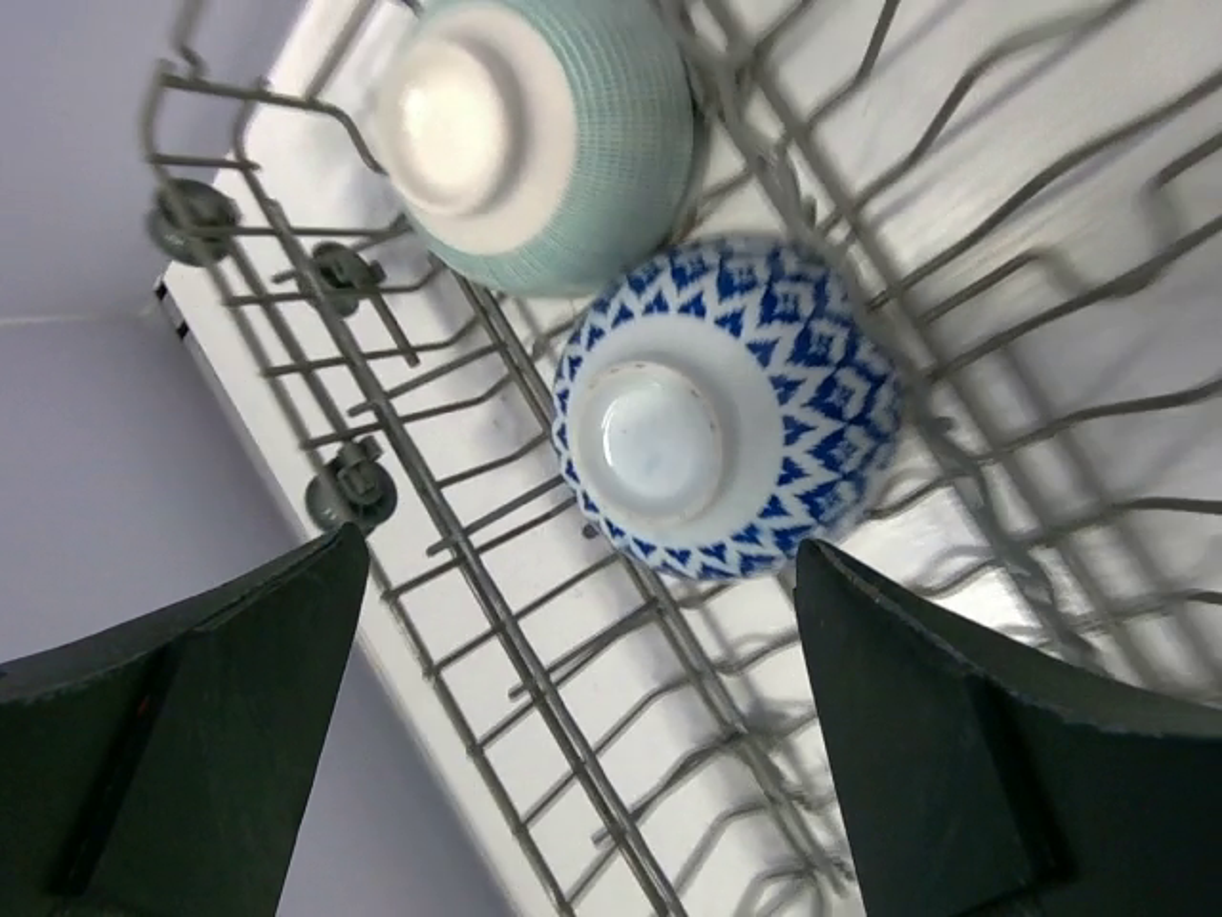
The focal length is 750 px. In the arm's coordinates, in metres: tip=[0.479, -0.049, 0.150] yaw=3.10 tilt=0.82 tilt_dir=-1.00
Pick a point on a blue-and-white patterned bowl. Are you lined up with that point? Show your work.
Blue-and-white patterned bowl: at (728, 425)
Going straight down, the gripper lands at: (714, 482)
Offset right in the image ~ 0.001 m
Offset up in the image ~ 0.015 m
Image right, in the arm's axes = (cos(yaw), sin(yaw)) = (cos(3.10), sin(3.10)) = (-0.999, 0.042)
Image up, in the arm's axes = (-sin(yaw), cos(yaw)) = (-0.042, -0.999)
Move = offset right * image right + offset up * image up = 0.001 * (-0.999, 0.042) + 0.015 * (-0.042, -0.999) = (-0.002, -0.015) m
Target = tip + move = (0.479, -0.049) + (-0.002, -0.015) = (0.477, -0.064) m
Length of the move = sqrt((-0.002)**2 + (-0.015)**2) = 0.015 m
Lined up (within 0.02 m)? 0.015 < 0.02, so yes
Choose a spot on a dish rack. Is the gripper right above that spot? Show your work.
Dish rack: at (1003, 170)
Going straight down, the gripper lands at: (714, 482)
Offset right in the image ~ 0.055 m
Offset up in the image ~ 0.084 m
Image right, in the arm's axes = (cos(yaw), sin(yaw)) = (cos(3.10), sin(3.10)) = (-0.999, 0.042)
Image up, in the arm's axes = (-sin(yaw), cos(yaw)) = (-0.042, -0.999)
Move = offset right * image right + offset up * image up = 0.055 * (-0.999, 0.042) + 0.084 * (-0.042, -0.999) = (-0.058, -0.082) m
Target = tip + move = (0.479, -0.049) + (-0.058, -0.082) = (0.421, -0.131) m
Length of the move = sqrt((-0.058)**2 + (-0.082)**2) = 0.100 m
Lined up (within 0.02 m)? 0.100 >= 0.02, so no
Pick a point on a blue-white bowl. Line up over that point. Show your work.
Blue-white bowl: at (531, 138)
Going straight down, the gripper lands at: (714, 482)
Offset right in the image ~ -0.059 m
Offset up in the image ~ 0.092 m
Image right, in the arm's axes = (cos(yaw), sin(yaw)) = (cos(3.10), sin(3.10)) = (-0.999, 0.042)
Image up, in the arm's axes = (-sin(yaw), cos(yaw)) = (-0.042, -0.999)
Move = offset right * image right + offset up * image up = -0.059 * (-0.999, 0.042) + 0.092 * (-0.042, -0.999) = (0.055, -0.094) m
Target = tip + move = (0.479, -0.049) + (0.055, -0.094) = (0.534, -0.143) m
Length of the move = sqrt(0.055**2 + (-0.094)**2) = 0.109 m
Already lined up (within 0.02 m)? 0.109 >= 0.02, so no
